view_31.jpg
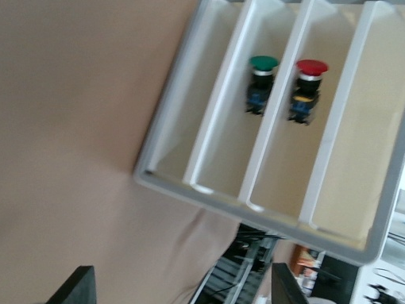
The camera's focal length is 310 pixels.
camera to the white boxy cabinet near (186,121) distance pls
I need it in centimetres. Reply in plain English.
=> Depth: 42.6 centimeters.
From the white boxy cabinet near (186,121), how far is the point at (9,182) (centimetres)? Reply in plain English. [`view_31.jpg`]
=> 22.7 centimeters or so.
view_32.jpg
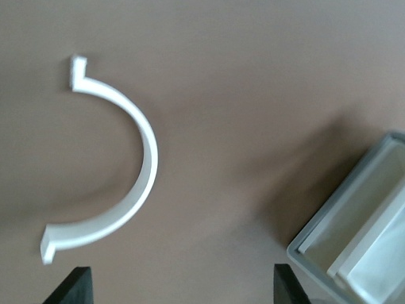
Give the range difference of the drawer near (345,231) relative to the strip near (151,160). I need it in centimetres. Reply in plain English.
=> The drawer near (345,231) is farther by 18.4 centimeters.
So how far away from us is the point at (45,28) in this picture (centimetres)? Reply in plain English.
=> Roughly 24.5 centimeters from the viewpoint.
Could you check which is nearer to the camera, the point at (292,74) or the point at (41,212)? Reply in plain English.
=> That's the point at (41,212).
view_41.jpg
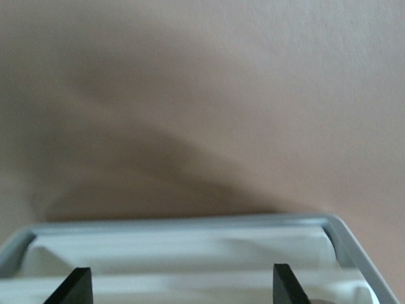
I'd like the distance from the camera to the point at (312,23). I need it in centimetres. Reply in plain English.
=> It's roughly 20.9 centimeters from the lens.
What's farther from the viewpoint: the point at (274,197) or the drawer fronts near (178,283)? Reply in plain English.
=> The point at (274,197).
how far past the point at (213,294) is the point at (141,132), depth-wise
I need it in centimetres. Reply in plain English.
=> Just about 5.6 centimeters.
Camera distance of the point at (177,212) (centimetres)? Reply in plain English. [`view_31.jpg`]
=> Somewhere near 54.3 centimeters.
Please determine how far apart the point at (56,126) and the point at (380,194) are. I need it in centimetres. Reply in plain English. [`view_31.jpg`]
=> My estimate is 31.6 centimeters.
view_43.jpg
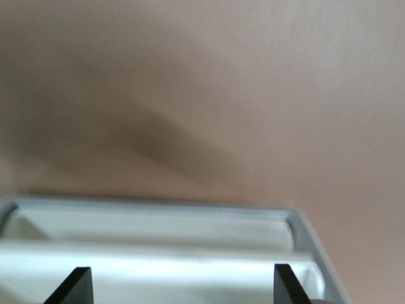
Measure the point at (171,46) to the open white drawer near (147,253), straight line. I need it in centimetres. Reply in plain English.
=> That's roughly 15.6 centimeters.
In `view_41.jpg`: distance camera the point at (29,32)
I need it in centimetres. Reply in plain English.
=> It's 21.8 centimeters away.
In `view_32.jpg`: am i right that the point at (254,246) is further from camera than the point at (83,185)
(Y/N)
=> Y
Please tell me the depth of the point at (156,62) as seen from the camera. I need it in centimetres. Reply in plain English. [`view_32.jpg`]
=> It's 29.8 centimeters away.
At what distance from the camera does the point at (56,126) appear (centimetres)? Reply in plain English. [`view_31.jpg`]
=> 29.5 centimeters, roughly.
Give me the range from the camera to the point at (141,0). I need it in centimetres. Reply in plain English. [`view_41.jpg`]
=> That's 20.8 centimeters.
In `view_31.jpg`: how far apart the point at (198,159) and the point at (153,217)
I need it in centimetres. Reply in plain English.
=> That's roughly 16.9 centimeters.
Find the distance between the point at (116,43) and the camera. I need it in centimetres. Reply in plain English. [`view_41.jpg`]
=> I'd estimate 21.9 centimeters.
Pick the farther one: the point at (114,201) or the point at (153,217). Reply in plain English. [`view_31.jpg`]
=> The point at (153,217) is the more distant one.
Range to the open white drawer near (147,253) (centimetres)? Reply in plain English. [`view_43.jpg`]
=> About 21.2 centimeters.
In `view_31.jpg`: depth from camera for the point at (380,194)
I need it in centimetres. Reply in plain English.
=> That's 28.8 centimeters.
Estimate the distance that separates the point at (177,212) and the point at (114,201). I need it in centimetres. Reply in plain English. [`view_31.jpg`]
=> Straight line: 17.0 centimeters.
